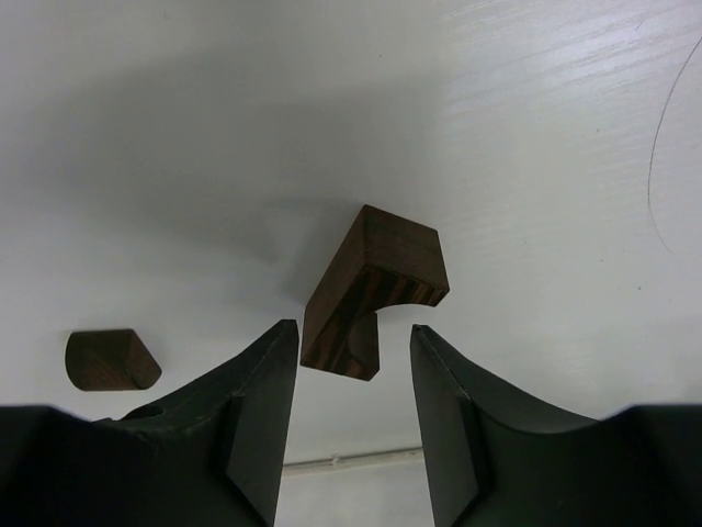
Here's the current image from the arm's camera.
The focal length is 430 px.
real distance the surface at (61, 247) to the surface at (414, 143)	5 in
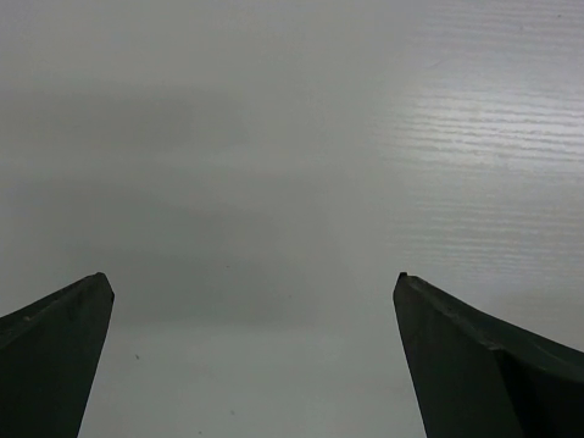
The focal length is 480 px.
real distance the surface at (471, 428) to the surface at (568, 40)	9 in
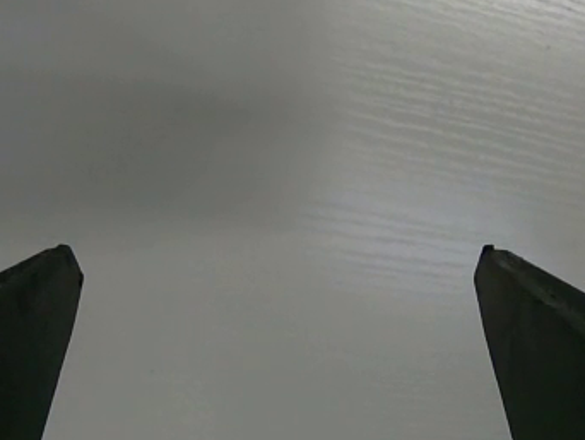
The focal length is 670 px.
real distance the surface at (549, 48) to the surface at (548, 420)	6 in
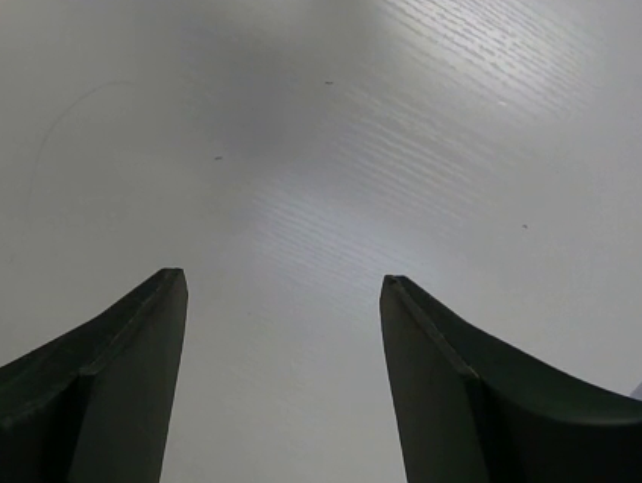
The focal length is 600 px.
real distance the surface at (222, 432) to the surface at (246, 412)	1 in
